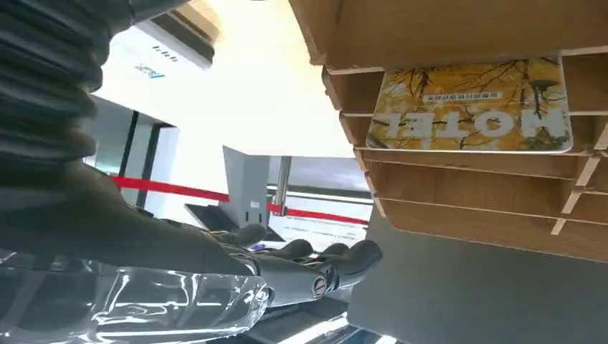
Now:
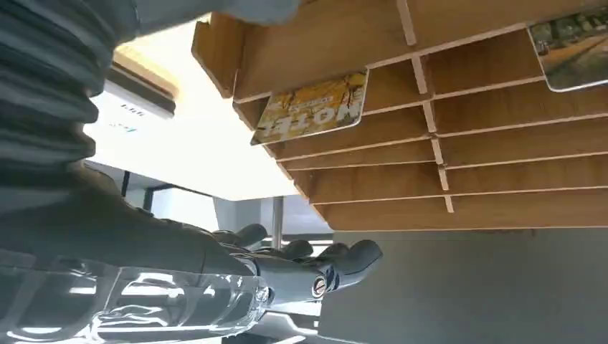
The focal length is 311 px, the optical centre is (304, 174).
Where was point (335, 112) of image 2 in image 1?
[516, 121]
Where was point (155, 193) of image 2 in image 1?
[163, 130]
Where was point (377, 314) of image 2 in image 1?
[414, 312]
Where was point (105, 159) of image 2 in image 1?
[122, 100]
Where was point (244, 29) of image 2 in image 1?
out of view
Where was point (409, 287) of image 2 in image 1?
[453, 288]
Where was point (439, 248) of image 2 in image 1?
[494, 251]
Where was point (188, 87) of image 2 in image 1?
[236, 29]
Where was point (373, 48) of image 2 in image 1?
[581, 22]
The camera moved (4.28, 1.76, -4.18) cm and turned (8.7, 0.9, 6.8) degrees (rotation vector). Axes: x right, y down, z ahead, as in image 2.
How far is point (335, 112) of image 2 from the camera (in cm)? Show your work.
Match in image 1: (516, 121)
Lens distortion: small
Without the rotation = (516, 121) rotated by (-8.7, -0.9, -6.8) degrees = (500, 145)
Parallax in x = 500 - 335 = 165 px
Pixels from centre = 500 - 304 = 196 px
Depth = (focal length × move right - pixels from centre × move ahead) / parallax = (311 × 4.28 - 196 × (-4.18)) / 165 = (1331.08 - (-819.28)) / 165 = 2150.36 / 165 = 13.0 cm
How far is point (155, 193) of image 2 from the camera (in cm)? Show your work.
Match in image 1: (163, 130)
Lens distortion: small
Without the rotation = (163, 130) rotated by (-8.7, -0.9, -6.8) degrees = (156, 195)
Parallax in y = 195 - 193 = 2 px, too small to triangulate
Depth ≈ 392.4 cm
